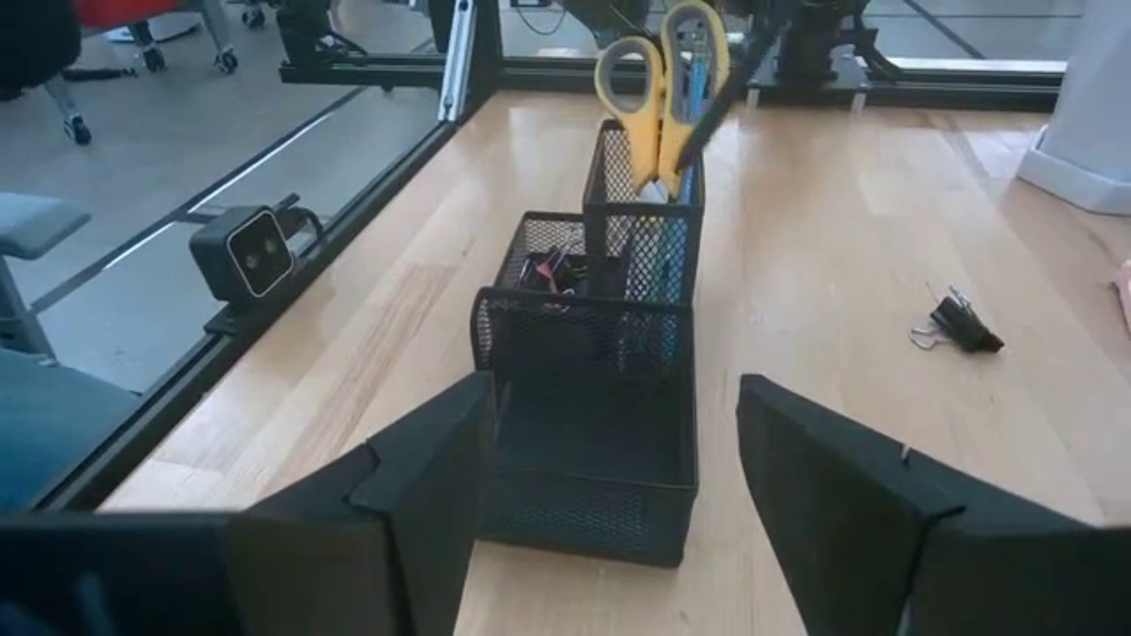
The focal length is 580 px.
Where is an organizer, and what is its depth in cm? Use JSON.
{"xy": [642, 232], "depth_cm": 26.8}
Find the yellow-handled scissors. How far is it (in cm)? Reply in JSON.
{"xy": [658, 121], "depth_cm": 29.6}
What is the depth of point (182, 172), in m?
2.21
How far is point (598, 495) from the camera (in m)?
0.20
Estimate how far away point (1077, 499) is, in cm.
23.4
